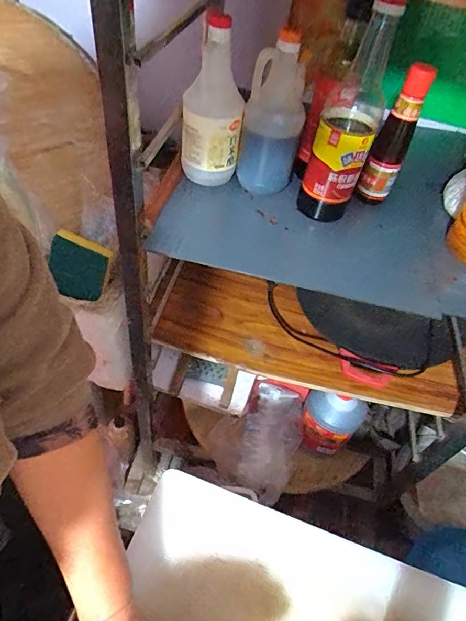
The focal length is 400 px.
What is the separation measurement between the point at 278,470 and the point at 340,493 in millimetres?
196

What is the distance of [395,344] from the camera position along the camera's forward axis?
0.862m

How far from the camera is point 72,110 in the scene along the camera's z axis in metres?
0.776

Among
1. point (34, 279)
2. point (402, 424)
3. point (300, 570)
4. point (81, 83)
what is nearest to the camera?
point (34, 279)

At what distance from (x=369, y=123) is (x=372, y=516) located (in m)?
0.876

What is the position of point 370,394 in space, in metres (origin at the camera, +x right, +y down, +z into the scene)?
(0.278, 0.168, 0.814)

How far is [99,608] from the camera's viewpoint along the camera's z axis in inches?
14.13

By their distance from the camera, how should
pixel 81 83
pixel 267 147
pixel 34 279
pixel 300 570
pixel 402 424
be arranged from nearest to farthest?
pixel 34 279 → pixel 300 570 → pixel 267 147 → pixel 81 83 → pixel 402 424

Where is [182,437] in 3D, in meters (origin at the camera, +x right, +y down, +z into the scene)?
(-0.131, 0.329, 1.045)

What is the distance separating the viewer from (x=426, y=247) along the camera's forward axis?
0.597 meters

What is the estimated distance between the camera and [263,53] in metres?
0.532

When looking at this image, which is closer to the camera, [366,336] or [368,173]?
[368,173]

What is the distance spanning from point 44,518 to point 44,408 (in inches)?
4.14

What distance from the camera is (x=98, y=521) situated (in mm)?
364

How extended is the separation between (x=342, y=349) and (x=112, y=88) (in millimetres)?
577

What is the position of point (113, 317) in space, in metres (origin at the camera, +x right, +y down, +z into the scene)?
(-0.210, 0.012, 0.708)

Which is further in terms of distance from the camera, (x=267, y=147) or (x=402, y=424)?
(x=402, y=424)

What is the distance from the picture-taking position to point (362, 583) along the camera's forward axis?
47.3 cm

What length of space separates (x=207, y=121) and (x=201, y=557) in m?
0.553

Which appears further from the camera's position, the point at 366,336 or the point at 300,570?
the point at 366,336

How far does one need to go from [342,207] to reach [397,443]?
609 mm

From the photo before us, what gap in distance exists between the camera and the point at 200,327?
34.46 inches

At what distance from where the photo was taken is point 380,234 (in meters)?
0.612
